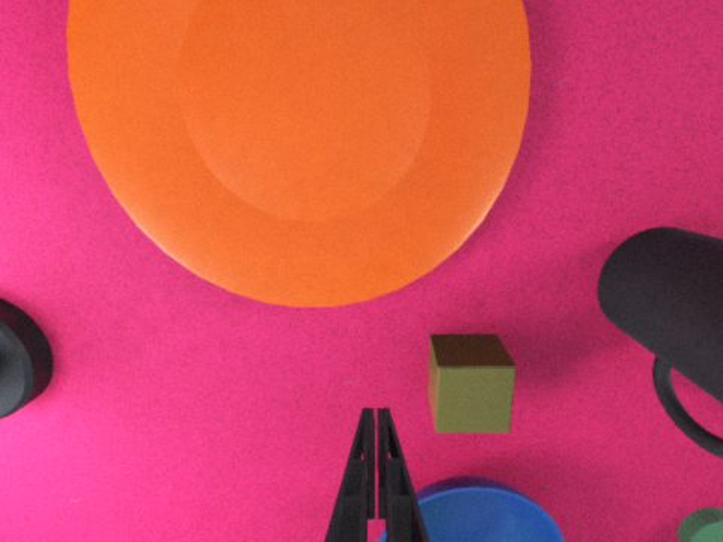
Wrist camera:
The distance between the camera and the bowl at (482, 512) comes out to 31.2 centimeters.
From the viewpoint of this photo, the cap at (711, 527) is 29.4 centimeters away.
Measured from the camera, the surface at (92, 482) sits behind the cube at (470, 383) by 9.4 centimeters.
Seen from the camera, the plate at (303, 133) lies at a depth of 24.1 centimeters.
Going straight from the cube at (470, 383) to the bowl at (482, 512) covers 15.2 centimeters.
